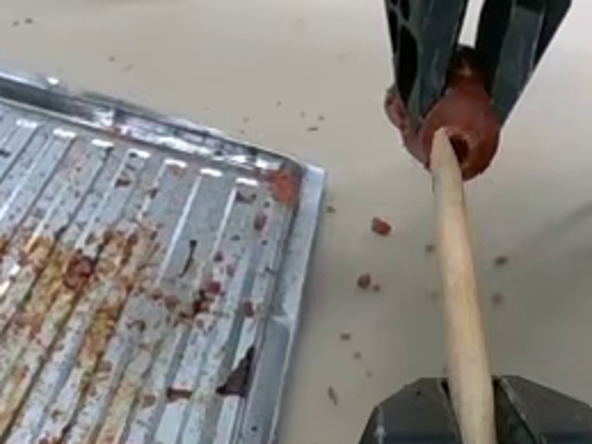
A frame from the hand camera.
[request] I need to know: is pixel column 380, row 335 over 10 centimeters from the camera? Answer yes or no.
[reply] Yes.
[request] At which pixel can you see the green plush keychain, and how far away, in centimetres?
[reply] Green plush keychain not found.
